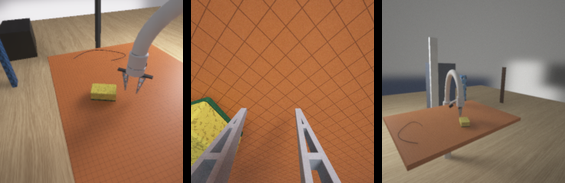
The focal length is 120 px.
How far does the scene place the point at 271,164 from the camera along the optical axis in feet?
0.699

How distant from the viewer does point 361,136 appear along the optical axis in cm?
15.5

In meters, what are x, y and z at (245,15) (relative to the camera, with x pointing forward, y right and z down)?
(0.078, -0.024, -0.050)

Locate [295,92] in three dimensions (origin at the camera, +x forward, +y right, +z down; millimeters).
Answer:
(114, 13, 1)

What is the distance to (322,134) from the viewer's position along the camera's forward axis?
15.4 cm

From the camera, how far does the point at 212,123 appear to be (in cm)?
11.4

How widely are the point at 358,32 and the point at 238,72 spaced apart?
97 millimetres

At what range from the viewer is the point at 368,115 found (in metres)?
0.130

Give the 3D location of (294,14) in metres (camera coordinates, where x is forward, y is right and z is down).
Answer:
(0.077, 0.008, -0.050)

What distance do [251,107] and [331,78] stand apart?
85mm

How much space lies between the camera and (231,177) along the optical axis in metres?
0.255

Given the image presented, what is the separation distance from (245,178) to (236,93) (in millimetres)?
235

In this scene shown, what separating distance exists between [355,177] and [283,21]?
312mm

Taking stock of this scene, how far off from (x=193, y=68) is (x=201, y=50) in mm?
20

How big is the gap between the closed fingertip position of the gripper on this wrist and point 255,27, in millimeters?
64

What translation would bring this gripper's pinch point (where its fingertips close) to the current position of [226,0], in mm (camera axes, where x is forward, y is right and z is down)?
(-29, -25, -72)

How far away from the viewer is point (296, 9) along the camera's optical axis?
7.5 centimetres

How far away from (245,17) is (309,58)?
0.177 feet

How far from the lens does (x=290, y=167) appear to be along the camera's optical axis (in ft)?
0.716

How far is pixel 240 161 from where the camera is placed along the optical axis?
8.20 inches
